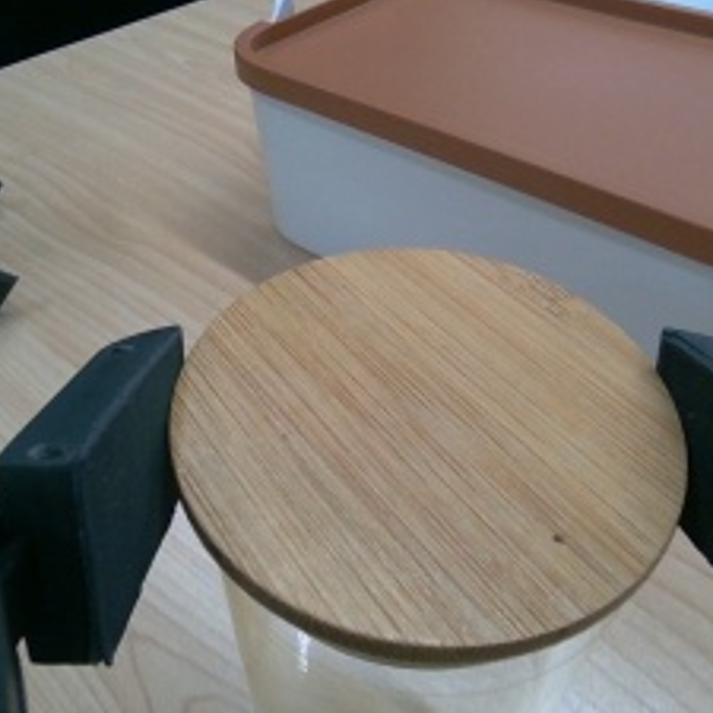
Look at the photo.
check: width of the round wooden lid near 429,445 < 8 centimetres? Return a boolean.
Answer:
true
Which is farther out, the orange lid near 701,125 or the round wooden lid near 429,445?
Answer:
the orange lid
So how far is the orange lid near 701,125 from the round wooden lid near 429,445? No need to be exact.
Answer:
10 inches
